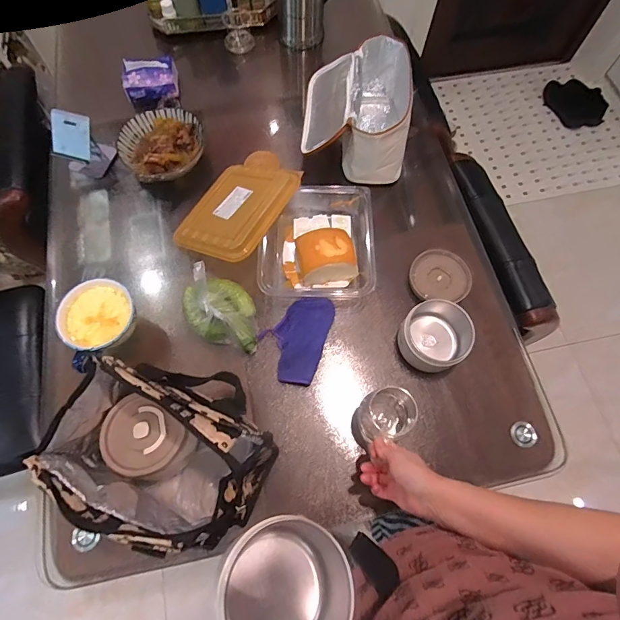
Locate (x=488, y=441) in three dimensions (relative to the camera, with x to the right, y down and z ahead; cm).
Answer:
(31.3, 22.9, 68.6)

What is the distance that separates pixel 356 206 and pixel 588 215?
5.074 feet

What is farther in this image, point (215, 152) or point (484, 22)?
point (484, 22)

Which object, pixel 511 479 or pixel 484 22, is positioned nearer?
pixel 511 479

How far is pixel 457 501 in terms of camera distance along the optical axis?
1.509 ft

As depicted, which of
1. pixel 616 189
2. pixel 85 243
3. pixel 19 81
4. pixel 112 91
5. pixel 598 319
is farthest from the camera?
pixel 598 319

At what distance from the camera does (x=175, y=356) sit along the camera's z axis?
30.38 inches

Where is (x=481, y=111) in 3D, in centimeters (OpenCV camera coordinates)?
(78.2, -90.5, 178.9)

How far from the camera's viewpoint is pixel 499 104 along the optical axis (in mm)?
1815

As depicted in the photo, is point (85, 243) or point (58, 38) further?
point (58, 38)

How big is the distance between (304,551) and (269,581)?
0.142 ft

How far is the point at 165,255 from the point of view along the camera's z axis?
34.40 inches

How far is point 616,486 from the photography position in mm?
1466

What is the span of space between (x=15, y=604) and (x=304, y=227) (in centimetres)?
145.4

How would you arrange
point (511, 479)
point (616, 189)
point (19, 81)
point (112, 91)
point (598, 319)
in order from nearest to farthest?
point (511, 479) < point (19, 81) < point (112, 91) < point (616, 189) < point (598, 319)

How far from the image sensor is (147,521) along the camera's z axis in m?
0.45

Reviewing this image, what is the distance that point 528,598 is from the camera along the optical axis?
0.25 m

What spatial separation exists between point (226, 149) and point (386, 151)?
28.85 inches

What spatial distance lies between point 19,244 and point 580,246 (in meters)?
2.18

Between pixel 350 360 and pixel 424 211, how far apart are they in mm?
419

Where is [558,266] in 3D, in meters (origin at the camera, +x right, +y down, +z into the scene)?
(1.280, -0.224, 2.023)

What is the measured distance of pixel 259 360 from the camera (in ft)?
2.42

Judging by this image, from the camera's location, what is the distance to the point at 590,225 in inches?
71.22
